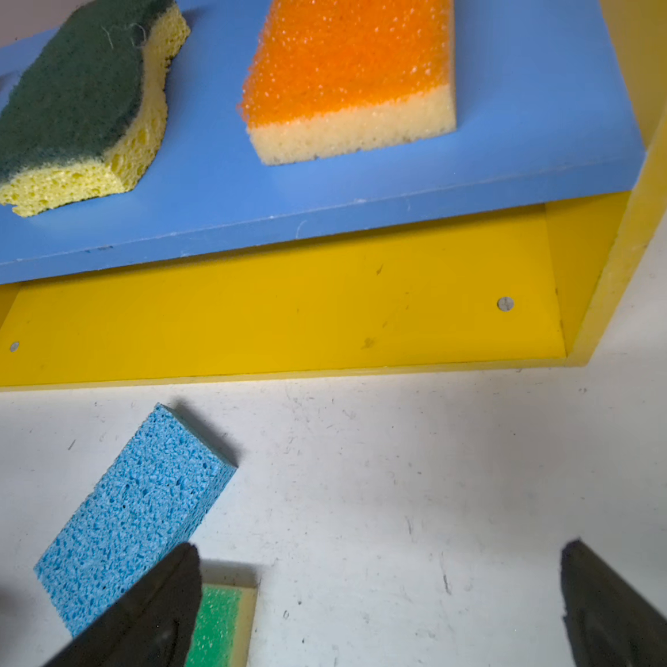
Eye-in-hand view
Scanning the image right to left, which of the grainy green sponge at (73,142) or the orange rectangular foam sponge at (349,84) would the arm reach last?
the grainy green sponge

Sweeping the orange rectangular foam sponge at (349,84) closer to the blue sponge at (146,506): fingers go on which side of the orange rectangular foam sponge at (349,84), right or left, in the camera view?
right

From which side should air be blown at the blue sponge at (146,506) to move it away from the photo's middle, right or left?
right

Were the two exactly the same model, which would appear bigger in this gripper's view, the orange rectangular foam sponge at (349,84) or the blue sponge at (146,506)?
the orange rectangular foam sponge

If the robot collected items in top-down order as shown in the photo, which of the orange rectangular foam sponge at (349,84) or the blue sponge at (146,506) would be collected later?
the blue sponge

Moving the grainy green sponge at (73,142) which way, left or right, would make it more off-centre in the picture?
left

